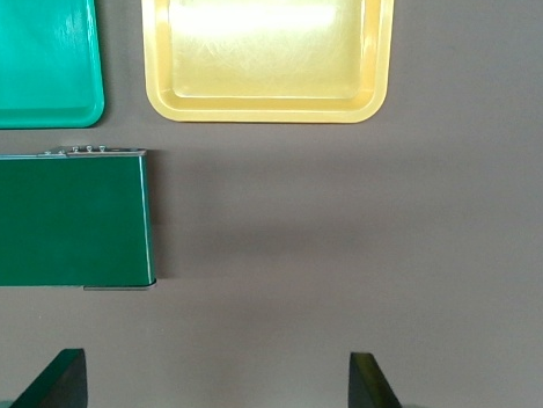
the spot at (336, 211) z distance from camera:
56 centimeters
which nearer the spot at (58, 195) or the spot at (425, 194):
The spot at (58, 195)
3D distance between the spot at (425, 194) and the spot at (147, 406):
48 centimeters
range to the spot at (360, 182):
55 centimeters
measured depth of the spot at (349, 215):
56 centimeters
